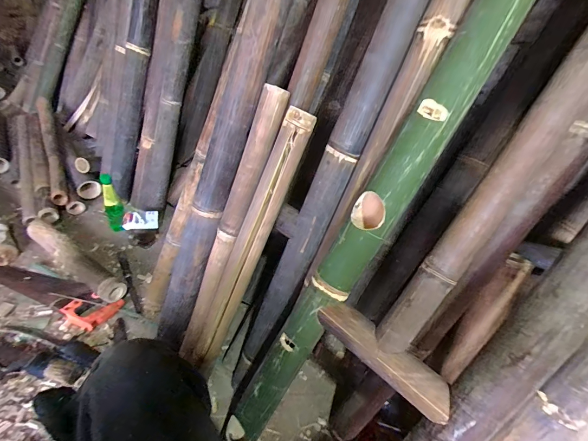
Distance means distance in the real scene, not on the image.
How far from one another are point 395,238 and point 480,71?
1.798ft

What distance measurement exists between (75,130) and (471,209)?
1567 millimetres

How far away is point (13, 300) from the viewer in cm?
79.8

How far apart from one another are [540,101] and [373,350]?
0.38 metres

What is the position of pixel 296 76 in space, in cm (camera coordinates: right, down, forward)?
(0.3, -25.6, 58.7)

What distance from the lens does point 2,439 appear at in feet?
2.00

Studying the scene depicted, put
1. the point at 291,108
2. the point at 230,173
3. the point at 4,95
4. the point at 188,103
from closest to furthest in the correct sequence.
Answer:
the point at 291,108 → the point at 230,173 → the point at 188,103 → the point at 4,95

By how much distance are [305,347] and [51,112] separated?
4.869ft

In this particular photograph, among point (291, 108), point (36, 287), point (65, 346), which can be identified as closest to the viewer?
point (291, 108)

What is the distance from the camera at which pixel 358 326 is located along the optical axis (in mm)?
514

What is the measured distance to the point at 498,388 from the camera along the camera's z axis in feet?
1.36

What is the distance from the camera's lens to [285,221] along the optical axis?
2.106ft

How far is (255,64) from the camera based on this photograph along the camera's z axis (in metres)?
0.56

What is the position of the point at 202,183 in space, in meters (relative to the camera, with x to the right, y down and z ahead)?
(-0.177, -0.072, 0.625)

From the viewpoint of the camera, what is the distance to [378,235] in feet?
1.64

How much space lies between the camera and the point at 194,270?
686 mm

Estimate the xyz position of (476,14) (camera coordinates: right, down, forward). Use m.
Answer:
(0.220, -0.249, 0.416)

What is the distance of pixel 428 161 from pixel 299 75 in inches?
10.71

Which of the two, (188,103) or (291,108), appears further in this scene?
(188,103)

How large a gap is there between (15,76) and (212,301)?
5.602 feet

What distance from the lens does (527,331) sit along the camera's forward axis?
0.40 meters

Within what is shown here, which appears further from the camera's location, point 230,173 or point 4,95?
point 4,95

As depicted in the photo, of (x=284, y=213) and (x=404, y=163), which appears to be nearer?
(x=404, y=163)
